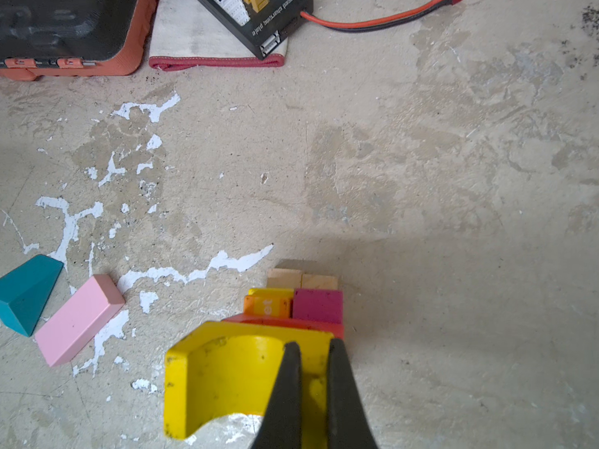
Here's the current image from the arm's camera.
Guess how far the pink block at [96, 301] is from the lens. 20.9 centimetres
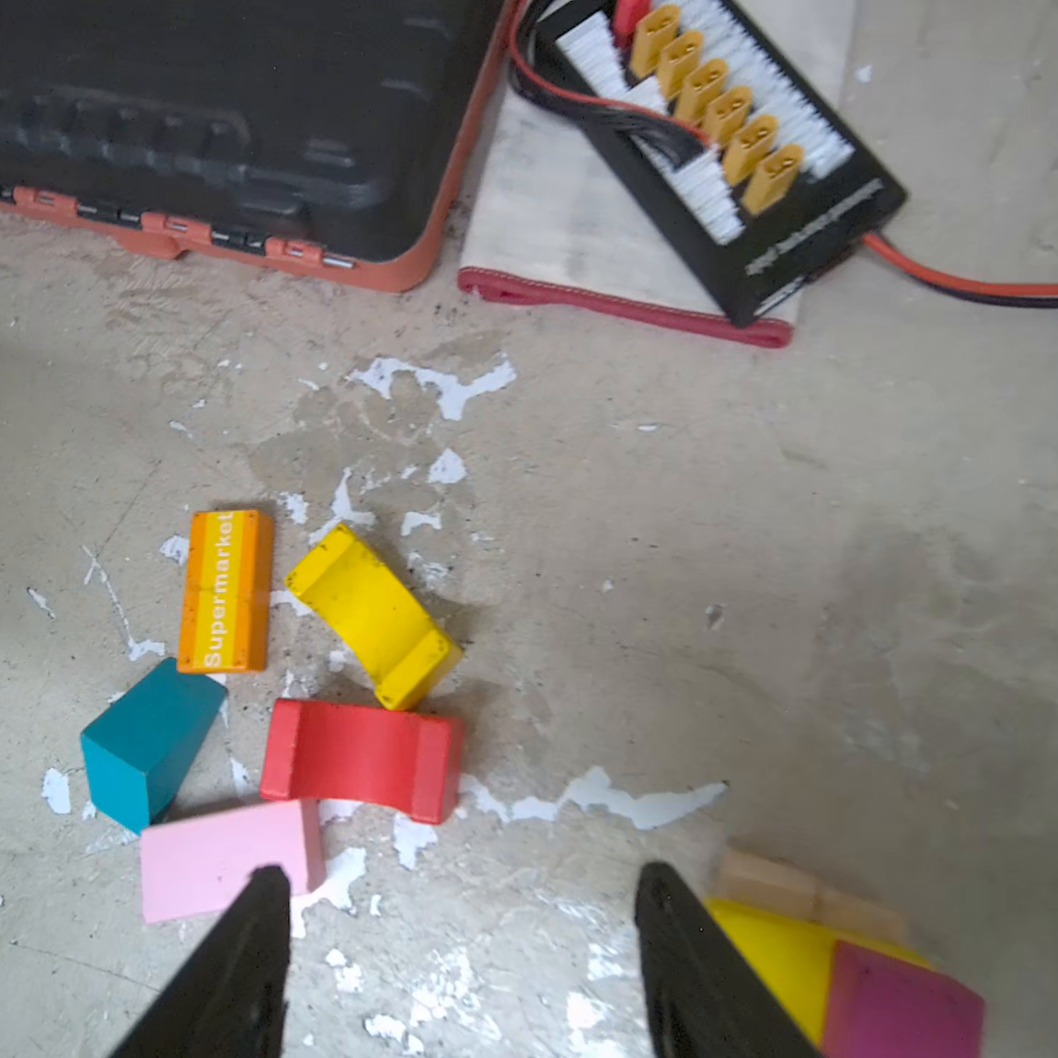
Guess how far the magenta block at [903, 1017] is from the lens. 15.1 centimetres
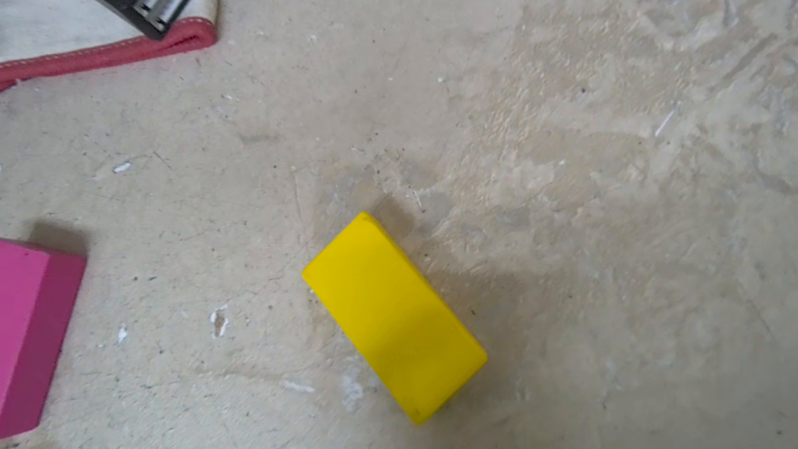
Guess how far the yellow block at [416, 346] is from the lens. 12.1 centimetres
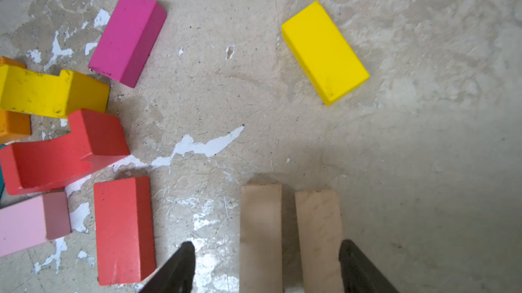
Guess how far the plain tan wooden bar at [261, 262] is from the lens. 11.4 centimetres
